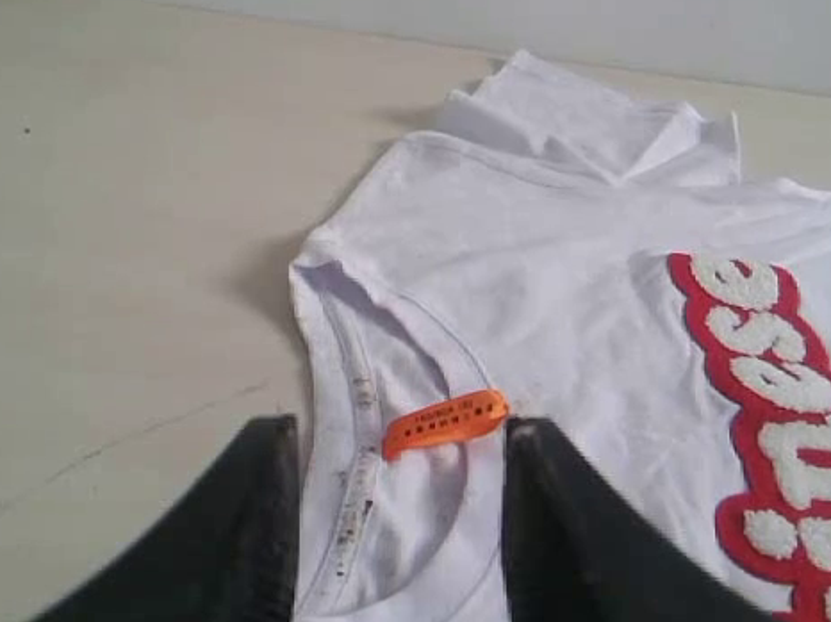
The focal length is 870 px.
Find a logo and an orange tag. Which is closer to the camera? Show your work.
Logo: pixel (821, 446), depth ≈ 37.0 cm
Orange tag: pixel (446, 423), depth ≈ 33.6 cm
Compare the depths: 33.6 < 37.0
Closer to the camera: orange tag
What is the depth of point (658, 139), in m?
0.584
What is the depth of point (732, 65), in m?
0.691
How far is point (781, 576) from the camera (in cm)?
31.6
